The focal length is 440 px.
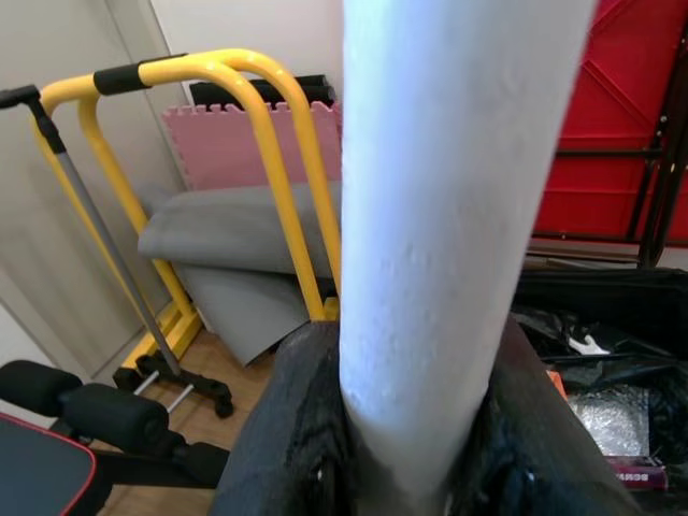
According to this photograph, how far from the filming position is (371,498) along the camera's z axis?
73mm

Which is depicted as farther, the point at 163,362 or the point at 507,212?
the point at 163,362

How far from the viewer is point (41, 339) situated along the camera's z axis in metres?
1.004

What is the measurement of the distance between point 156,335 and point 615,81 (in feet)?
3.686

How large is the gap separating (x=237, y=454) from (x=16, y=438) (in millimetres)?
583

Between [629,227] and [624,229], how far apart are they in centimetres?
1.4

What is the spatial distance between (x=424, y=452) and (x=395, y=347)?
0.67 inches

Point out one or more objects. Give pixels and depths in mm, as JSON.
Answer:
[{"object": "broom handle", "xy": [431, 214], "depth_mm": 61}]

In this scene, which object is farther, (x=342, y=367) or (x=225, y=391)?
(x=225, y=391)

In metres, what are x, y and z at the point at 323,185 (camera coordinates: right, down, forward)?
(-0.048, -0.145, 0.926)

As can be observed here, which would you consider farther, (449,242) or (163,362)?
(163,362)

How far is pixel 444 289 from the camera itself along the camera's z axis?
0.211 feet

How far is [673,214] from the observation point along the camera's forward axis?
2.947 feet

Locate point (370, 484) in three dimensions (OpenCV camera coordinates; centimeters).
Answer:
(0.4, 3.7, 6.9)

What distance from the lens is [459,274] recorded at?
6.4cm

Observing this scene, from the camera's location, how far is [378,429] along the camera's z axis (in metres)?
0.064

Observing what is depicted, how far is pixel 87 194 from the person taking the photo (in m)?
0.829

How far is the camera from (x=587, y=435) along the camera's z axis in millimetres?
63
